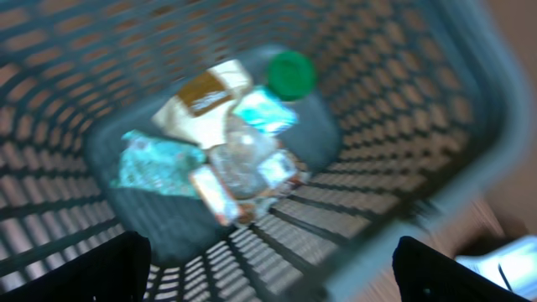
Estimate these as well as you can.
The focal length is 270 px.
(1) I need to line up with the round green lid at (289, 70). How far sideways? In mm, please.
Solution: right: 28mm
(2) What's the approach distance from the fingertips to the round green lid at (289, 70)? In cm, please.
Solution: 31.7cm
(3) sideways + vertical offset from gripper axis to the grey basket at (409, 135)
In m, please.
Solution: right: 0.170m, then down: 0.056m
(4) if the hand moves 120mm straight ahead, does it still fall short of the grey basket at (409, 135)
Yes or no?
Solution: yes
